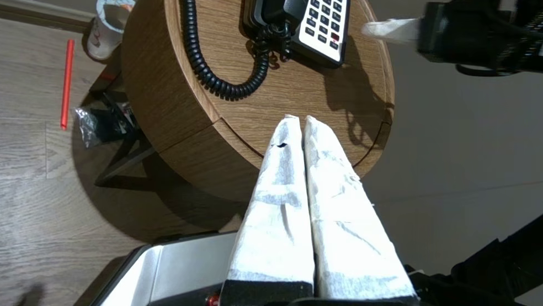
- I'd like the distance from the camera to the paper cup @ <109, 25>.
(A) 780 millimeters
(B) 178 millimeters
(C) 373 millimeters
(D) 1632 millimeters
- (A) 780 millimeters
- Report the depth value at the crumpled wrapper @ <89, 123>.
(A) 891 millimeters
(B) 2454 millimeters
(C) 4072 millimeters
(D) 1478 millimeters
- (A) 891 millimeters
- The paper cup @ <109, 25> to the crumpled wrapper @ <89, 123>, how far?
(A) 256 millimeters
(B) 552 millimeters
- (A) 256 millimeters
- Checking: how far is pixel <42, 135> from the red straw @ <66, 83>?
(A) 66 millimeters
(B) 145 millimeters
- (B) 145 millimeters
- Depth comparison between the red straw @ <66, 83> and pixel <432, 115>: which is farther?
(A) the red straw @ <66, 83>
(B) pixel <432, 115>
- (B) pixel <432, 115>
